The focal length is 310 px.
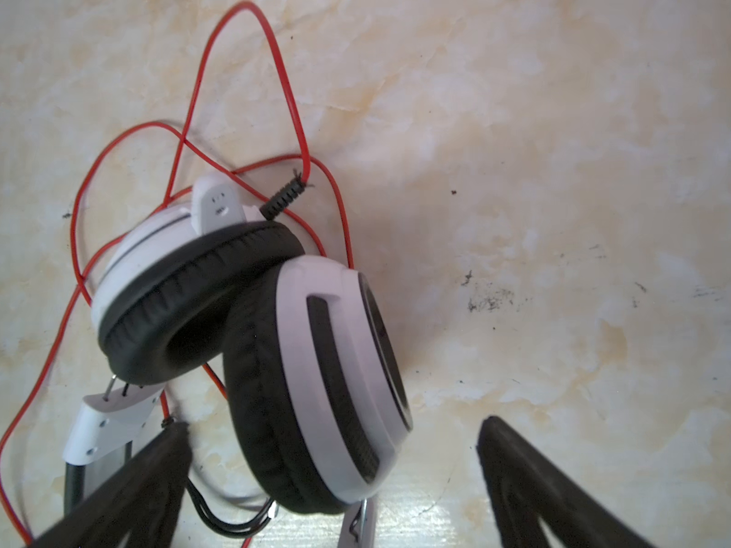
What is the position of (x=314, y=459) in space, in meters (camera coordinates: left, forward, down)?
(0.017, 0.099, 0.055)

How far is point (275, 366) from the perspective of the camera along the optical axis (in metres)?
0.10

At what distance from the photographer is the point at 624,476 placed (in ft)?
0.58

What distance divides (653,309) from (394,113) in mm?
184

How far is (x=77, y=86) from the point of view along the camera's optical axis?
0.24m

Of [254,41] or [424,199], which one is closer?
[424,199]

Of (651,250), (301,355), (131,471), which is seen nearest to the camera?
(131,471)

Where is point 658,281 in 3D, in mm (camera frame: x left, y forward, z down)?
(-158, 187, 3)

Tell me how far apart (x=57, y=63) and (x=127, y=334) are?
1.050 feet

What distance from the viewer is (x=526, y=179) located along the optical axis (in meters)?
0.20

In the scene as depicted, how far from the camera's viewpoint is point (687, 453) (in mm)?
176

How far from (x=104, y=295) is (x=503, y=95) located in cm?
24.6

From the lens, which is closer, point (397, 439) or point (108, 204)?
point (397, 439)

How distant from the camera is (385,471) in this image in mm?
117

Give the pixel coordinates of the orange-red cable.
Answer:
(74, 246)

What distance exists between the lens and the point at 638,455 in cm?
17.7

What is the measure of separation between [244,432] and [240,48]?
0.872ft

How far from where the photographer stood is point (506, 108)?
0.679 ft
